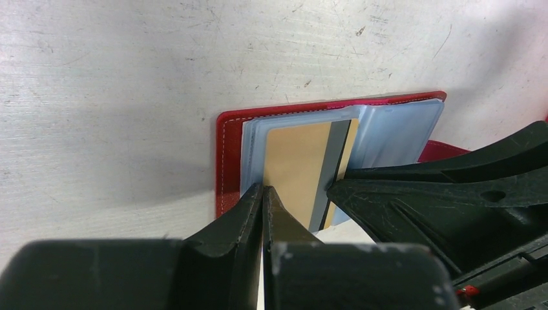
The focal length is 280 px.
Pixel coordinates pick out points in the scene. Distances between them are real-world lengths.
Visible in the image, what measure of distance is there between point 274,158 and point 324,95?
41mm

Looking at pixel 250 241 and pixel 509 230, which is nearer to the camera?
pixel 250 241

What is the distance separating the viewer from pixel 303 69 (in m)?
0.129

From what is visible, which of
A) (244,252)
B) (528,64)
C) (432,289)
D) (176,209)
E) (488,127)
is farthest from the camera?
(488,127)

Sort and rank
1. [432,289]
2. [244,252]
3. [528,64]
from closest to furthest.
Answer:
1. [432,289]
2. [244,252]
3. [528,64]

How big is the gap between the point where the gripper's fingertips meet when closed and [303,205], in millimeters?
37

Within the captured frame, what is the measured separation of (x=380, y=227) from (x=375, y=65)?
0.090 meters

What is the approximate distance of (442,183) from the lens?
14.4 cm

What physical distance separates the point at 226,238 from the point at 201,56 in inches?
2.69

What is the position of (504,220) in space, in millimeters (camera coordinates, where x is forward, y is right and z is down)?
(131, 110, 29)

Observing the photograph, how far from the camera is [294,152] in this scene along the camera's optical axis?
0.485ft

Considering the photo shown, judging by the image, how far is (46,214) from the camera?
11.6 cm

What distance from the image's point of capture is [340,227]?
23.8 centimetres

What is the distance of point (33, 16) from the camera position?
3.08 inches

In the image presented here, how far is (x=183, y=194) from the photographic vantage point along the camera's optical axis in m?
0.143

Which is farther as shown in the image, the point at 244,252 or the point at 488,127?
the point at 488,127

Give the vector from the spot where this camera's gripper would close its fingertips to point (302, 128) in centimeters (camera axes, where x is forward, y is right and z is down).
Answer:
(-0.7, 2.0, -3.2)

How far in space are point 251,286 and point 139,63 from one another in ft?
0.287

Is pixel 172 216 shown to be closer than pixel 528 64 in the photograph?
Yes

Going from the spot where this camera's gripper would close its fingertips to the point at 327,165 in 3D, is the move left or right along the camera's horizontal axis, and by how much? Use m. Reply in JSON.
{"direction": "right", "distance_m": 0.037}

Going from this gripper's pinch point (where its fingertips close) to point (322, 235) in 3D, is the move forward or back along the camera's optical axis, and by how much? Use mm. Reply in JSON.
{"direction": "forward", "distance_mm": 84}

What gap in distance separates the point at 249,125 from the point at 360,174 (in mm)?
82

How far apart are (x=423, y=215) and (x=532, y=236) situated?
0.044m

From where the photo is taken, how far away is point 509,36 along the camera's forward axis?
18.4cm

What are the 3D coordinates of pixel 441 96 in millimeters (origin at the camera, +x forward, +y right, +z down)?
(188, 115, -42)

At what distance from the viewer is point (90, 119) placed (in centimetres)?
10.1

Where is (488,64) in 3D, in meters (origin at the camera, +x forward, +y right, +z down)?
(0.194, 0.152, -0.066)
